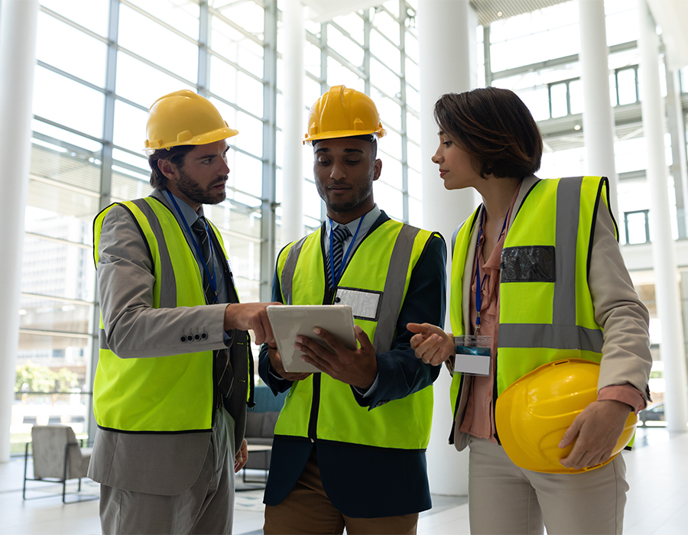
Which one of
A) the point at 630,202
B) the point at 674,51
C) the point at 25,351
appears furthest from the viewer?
the point at 630,202

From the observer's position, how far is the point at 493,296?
202 centimetres

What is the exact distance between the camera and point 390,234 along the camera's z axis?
2326 millimetres

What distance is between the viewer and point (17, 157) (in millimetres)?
9500

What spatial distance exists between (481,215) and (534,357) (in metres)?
0.61

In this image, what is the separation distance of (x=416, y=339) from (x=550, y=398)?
46 cm

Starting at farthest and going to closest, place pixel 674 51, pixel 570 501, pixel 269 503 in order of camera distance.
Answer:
1. pixel 674 51
2. pixel 269 503
3. pixel 570 501

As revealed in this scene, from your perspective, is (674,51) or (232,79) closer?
(232,79)

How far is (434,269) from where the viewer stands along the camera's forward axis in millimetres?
2234

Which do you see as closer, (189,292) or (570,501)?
(570,501)

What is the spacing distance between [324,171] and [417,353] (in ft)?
2.69

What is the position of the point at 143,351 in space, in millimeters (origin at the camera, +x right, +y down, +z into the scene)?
(-627, 262, 1963)

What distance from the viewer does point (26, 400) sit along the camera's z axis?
10.7 m

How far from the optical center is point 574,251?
5.82 ft

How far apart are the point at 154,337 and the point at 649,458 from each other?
10828 millimetres

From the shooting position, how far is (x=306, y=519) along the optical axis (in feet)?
6.83

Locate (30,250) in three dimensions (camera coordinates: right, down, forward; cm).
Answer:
(-536, -29, 1073)

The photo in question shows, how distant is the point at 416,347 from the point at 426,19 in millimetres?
5937

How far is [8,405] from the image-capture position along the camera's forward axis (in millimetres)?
9359

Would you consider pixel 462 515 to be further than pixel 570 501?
Yes

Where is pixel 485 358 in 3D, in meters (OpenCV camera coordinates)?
(0.43, 0.27, 1.90)

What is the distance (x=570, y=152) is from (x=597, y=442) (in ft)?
82.2

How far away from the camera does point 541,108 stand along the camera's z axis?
23453mm
